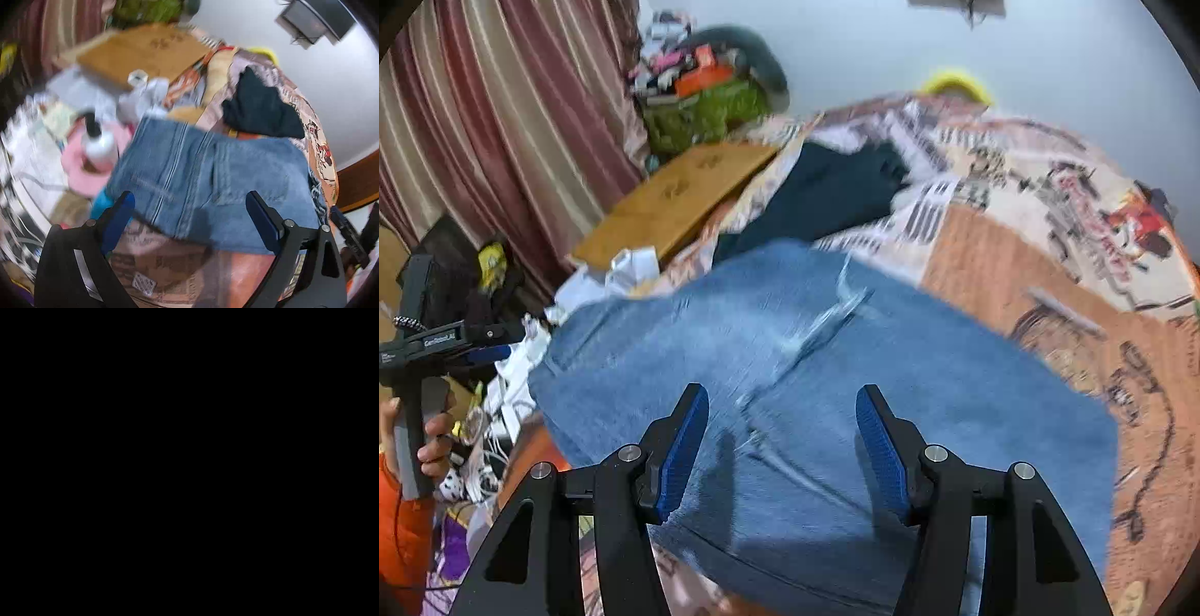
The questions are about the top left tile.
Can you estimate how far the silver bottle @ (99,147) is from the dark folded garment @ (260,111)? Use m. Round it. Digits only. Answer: 0.40
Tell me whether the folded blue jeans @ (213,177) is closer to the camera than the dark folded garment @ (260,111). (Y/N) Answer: Y.
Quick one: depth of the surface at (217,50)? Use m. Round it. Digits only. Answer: 0.60
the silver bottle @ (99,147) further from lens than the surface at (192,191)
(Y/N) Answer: Y.
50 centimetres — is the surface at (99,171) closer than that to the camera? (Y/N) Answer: Y.
